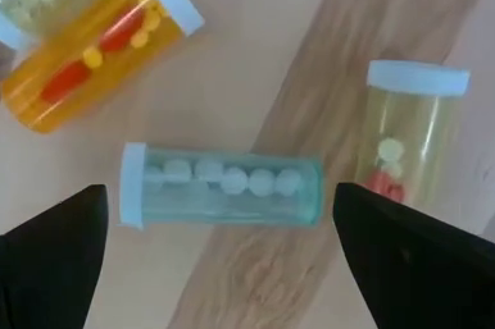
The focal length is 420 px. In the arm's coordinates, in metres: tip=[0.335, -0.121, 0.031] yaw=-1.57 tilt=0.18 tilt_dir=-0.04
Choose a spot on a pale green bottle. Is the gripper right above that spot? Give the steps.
Pale green bottle: at (221, 187)
Going straight down, the gripper lands at: (219, 178)
Offset right in the image ≈ 0.001 m
Offset up in the image ≈ -0.003 m
Image right, in the arm's axes = (cos(yaw), sin(yaw)) = (cos(-1.57), sin(-1.57)) = (0.001, -1.000)
Image up, in the arm's axes = (-sin(yaw), cos(yaw)) = (1.000, 0.001)
Move = offset right × image right + offset up × image up = 0.001 × (0.001, -1.000) + (-0.003) × (1.000, 0.001) = (-0.003, -0.001) m
Goal = tip + move = (0.335, -0.121) + (-0.003, -0.001) = (0.332, -0.122) m
Length of the move = √((-0.003)² + (-0.001)²) = 0.003 m
Lined up (within 0.02 m)? 0.003 < 0.02, so yes
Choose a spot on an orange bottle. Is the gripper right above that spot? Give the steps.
Orange bottle: at (100, 48)
Going straight down, the gripper lands at: (219, 178)
Offset right in the image ≈ -0.037 m
Offset up in the image ≈ 0.041 m
Image right, in the arm's axes = (cos(yaw), sin(yaw)) = (cos(-1.57), sin(-1.57)) = (0.001, -1.000)
Image up, in the arm's axes = (-sin(yaw), cos(yaw)) = (1.000, 0.001)
Move = offset right × image right + offset up × image up = -0.037 × (0.001, -1.000) + 0.041 × (1.000, 0.001) = (0.041, 0.037) m
Goal = tip + move = (0.335, -0.121) + (0.041, 0.037) = (0.376, -0.084) m
Length of the move = √(0.041² + 0.037²) = 0.055 m
Lined up (within 0.02 m)? 0.055 ≥ 0.02, so no
